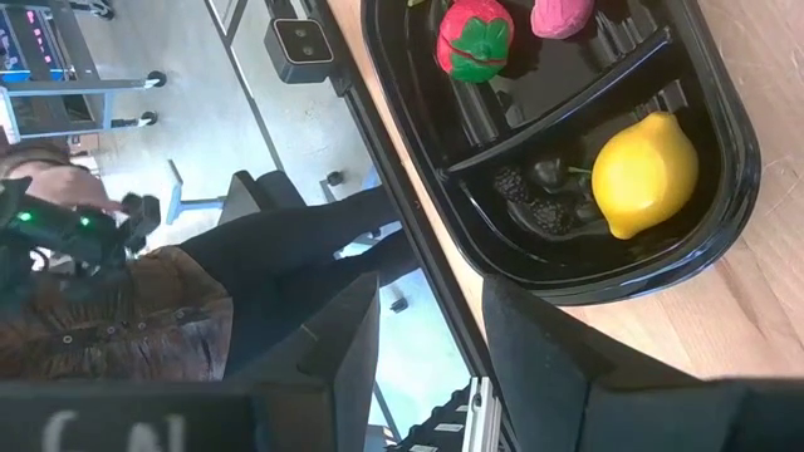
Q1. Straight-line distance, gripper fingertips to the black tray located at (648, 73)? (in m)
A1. The gap is 0.147 m.

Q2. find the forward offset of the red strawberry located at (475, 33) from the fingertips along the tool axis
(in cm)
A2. Approx. 14.6 cm.

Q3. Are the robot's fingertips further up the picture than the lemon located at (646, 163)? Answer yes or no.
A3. No.

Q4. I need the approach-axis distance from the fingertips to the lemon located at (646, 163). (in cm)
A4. The lemon located at (646, 163): 8.0 cm.

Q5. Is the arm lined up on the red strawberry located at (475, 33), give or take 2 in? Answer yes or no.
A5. No

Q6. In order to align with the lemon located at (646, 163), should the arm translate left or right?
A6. Right.

